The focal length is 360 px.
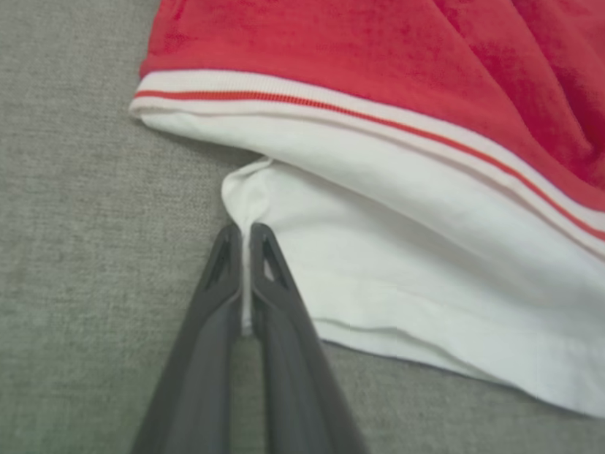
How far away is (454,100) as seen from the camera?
0.122 meters

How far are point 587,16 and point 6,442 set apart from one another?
263 millimetres

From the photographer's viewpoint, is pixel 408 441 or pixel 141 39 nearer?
pixel 408 441

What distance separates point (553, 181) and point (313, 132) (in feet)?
0.268

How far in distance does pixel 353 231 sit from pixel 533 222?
53mm

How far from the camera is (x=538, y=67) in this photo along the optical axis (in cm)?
13.0

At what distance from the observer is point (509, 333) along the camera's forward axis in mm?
114

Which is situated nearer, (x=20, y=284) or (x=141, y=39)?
(x=20, y=284)

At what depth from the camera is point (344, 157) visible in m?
0.106

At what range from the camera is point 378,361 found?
0.105m

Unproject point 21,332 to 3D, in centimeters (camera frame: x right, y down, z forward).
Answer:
(-6.8, 2.6, 7.9)

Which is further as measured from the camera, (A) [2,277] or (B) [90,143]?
(B) [90,143]

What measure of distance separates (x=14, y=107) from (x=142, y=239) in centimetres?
6.6

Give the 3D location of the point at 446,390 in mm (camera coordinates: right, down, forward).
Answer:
(40, 46, 107)

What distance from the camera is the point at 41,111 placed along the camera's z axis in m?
0.105

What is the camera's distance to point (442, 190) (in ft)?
0.350

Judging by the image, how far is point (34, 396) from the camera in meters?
0.075

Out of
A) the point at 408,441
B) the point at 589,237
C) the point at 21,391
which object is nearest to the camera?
the point at 21,391

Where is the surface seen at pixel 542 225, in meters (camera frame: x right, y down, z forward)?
(0.071, -0.001, 0.115)

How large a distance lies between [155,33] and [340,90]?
72 mm

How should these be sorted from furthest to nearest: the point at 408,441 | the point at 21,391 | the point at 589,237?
the point at 589,237 > the point at 408,441 > the point at 21,391

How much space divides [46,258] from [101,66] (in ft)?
0.251

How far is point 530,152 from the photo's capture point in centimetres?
12.5
